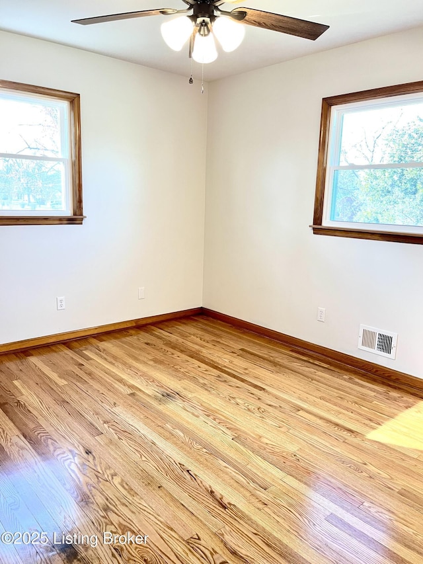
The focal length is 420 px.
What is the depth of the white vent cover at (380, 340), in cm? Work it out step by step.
Opposite edges: (358, 337), (396, 347)
True size ≈ 31.3 cm
Size in pixels = √((396 - 358)² + (347 - 337)²) = 39 px
Depth = focal length × true size / size in pixels = 420 × 31.3 / 39 = 337.1 cm
